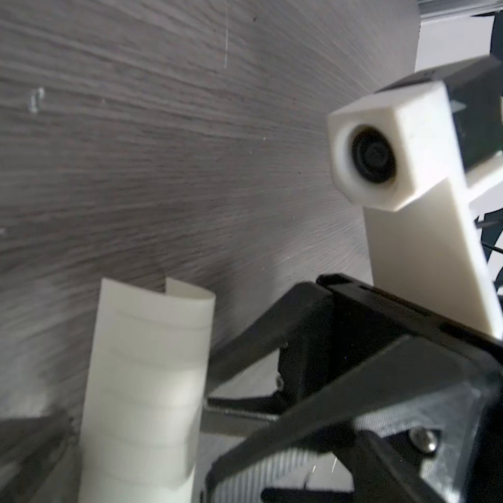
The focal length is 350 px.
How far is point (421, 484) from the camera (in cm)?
6.9
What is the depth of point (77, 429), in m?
0.10
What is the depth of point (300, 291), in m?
0.15
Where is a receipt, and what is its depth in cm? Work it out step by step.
Position in the image: (142, 430)
Edge pixels: (81, 423), (197, 438)
Size in pixels = sqrt((197 - 81)**2 + (438 - 423)**2) = 117 px
Physical size ~ 3.4 cm
Distance = focal length * physical size / size in pixels = 350 * 3.4 / 117 = 10.2 cm
